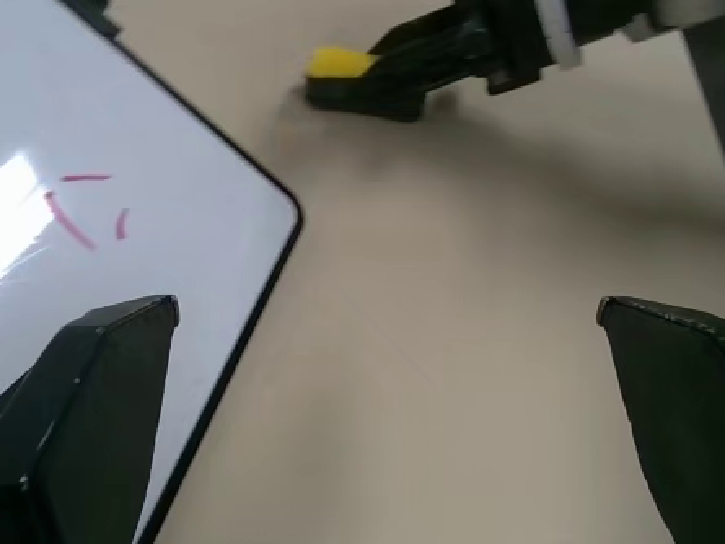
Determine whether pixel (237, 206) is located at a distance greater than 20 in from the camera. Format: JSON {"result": false}
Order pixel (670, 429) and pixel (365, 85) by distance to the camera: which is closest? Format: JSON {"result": "pixel (670, 429)"}
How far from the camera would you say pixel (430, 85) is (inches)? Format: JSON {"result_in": 13.1}
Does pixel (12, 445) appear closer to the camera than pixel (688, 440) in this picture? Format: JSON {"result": true}
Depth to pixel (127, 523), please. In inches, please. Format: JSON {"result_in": 3.1}
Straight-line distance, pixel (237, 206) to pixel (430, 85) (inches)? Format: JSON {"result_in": 5.4}
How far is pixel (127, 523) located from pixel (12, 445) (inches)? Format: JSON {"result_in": 1.0}
